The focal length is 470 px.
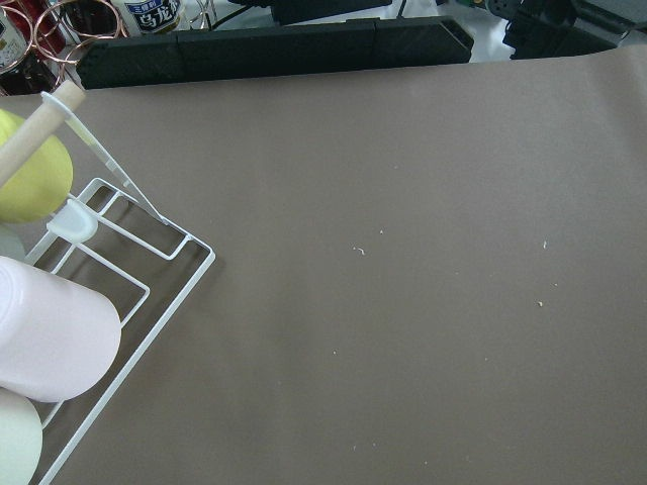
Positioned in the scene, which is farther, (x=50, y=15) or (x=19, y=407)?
(x=50, y=15)

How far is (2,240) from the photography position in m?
0.312

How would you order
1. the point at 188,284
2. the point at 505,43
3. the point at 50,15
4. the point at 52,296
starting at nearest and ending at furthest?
1. the point at 52,296
2. the point at 188,284
3. the point at 50,15
4. the point at 505,43

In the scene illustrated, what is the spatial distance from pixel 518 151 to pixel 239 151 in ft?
0.881

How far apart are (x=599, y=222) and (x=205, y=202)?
362 millimetres

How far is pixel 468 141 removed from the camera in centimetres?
45.7

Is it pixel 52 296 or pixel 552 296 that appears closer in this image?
pixel 52 296

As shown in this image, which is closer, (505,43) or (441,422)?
(441,422)

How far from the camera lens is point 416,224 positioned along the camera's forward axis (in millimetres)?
427

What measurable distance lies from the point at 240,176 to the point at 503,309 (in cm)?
26.4

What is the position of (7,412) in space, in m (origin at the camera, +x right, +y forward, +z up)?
(-0.183, 0.270, -0.097)

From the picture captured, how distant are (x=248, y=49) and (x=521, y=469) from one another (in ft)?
1.415

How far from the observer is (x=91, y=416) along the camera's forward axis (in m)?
0.361

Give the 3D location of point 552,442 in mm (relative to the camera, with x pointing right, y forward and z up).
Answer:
(179, 367, -154)

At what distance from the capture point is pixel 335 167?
17.51 inches

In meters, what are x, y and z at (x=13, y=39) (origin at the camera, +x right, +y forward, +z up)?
(-0.305, 0.458, 0.202)

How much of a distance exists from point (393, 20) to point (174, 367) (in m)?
0.369

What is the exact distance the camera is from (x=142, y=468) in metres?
0.355

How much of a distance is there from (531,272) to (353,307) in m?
0.161

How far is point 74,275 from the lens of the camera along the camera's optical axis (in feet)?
1.324

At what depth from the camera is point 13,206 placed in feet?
1.013

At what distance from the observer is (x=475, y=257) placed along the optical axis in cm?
41.7

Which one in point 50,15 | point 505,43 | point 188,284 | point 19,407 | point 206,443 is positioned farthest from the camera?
point 505,43
